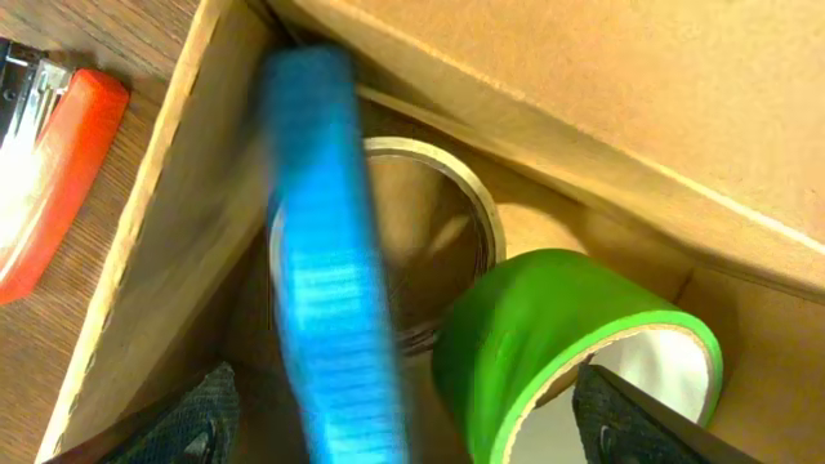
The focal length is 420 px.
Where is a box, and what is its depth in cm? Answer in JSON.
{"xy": [168, 258], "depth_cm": 9.9}
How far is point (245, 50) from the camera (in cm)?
9.0
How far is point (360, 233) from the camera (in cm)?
10.0
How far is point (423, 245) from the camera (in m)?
0.18
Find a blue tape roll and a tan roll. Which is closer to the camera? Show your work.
Blue tape roll: at (329, 258), depth ≈ 10.0 cm
Tan roll: at (432, 232), depth ≈ 18.1 cm
Comparison: 10.0 < 18.1
Answer: blue tape roll
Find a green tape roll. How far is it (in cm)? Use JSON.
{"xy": [554, 335], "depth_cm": 12.0}
